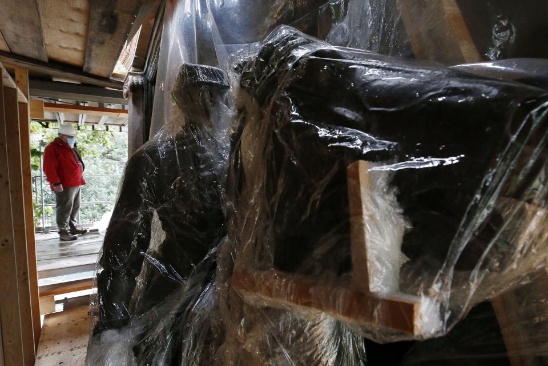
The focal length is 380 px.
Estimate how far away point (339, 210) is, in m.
1.353
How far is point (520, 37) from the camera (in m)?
1.516
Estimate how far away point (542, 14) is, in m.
1.481
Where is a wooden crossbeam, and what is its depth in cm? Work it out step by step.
Location: (341, 291)
Edges: (237, 270), (437, 305)
Size in the image = sqrt((437 - 237)**2 + (305 - 270)**2) = 203 px
Physical size ~ 68.4 cm
Distance from the camera = focal length * physical size / size in the image = 380 * 68.4 / 203 = 128.0 cm
